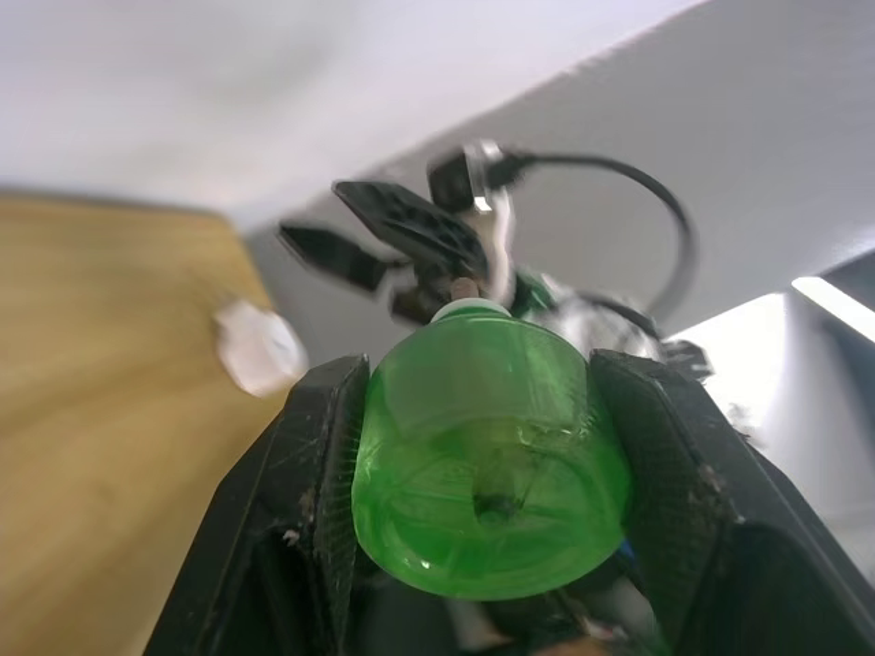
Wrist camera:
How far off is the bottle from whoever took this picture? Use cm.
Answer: 8.0
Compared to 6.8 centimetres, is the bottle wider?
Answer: no
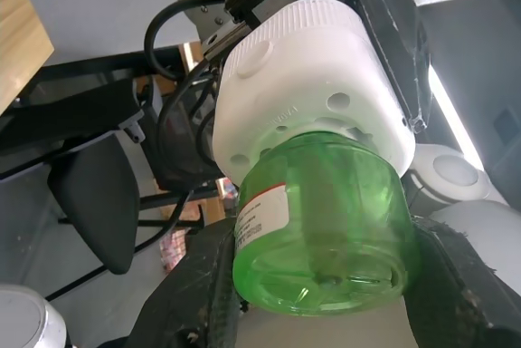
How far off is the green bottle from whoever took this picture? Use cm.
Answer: 6.8
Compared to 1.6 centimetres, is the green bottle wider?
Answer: yes
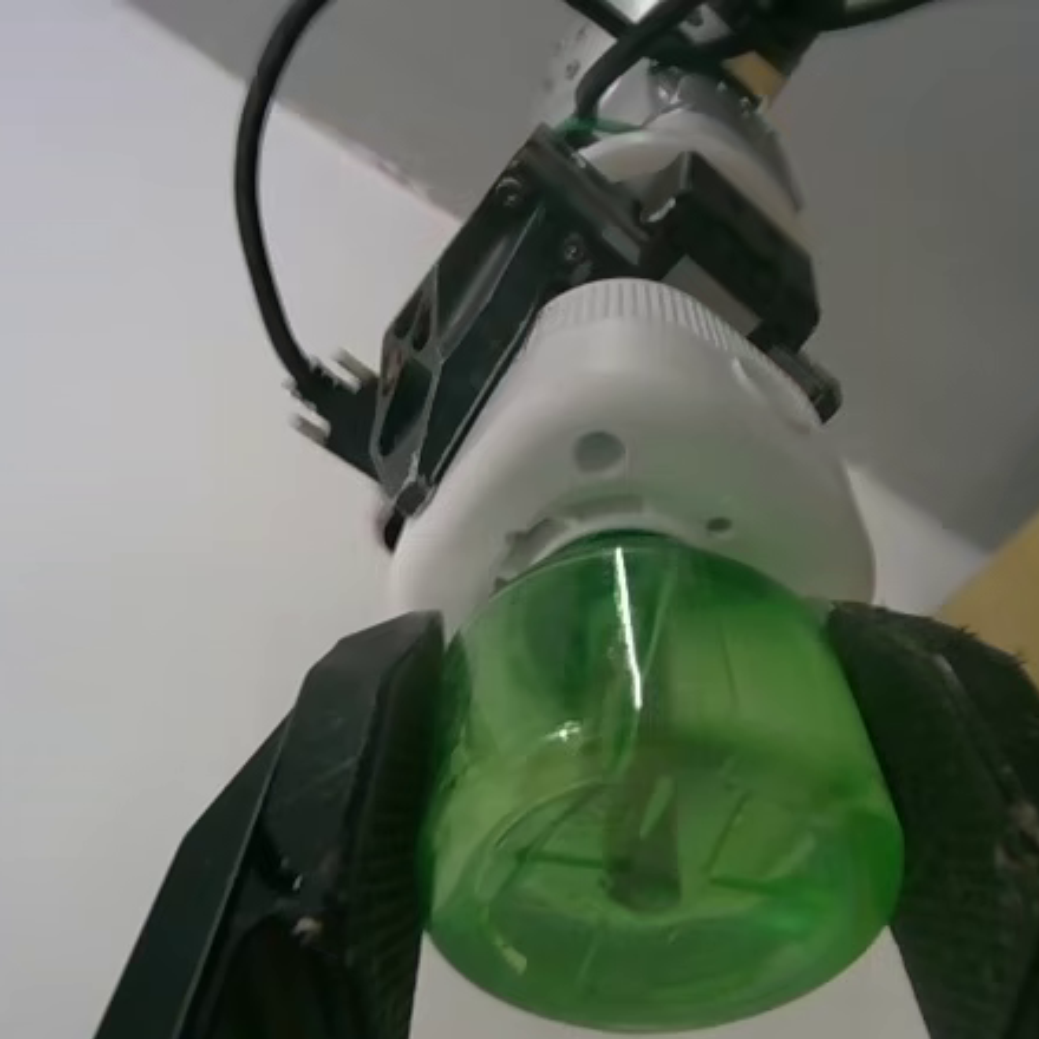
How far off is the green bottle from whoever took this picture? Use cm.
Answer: 7.4
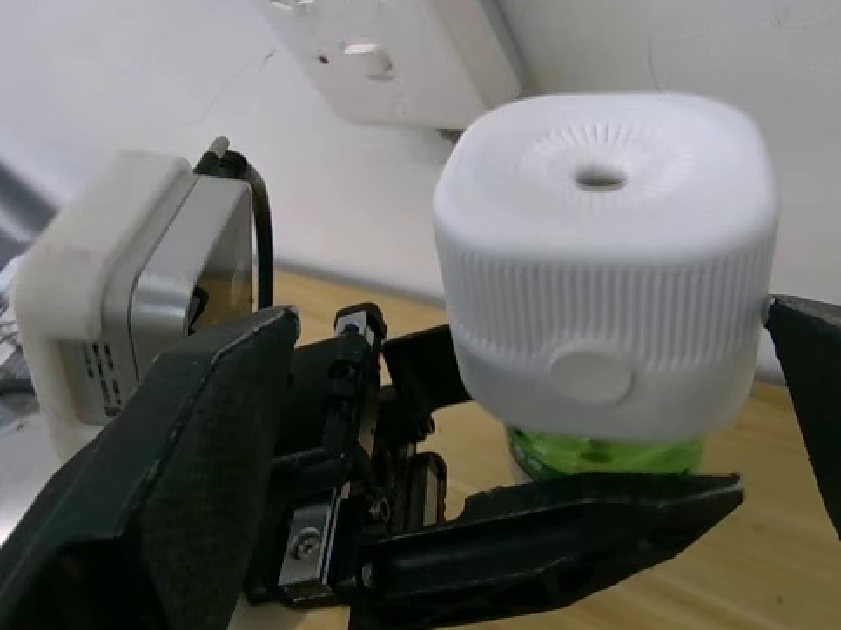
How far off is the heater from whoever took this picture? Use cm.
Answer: 8.9
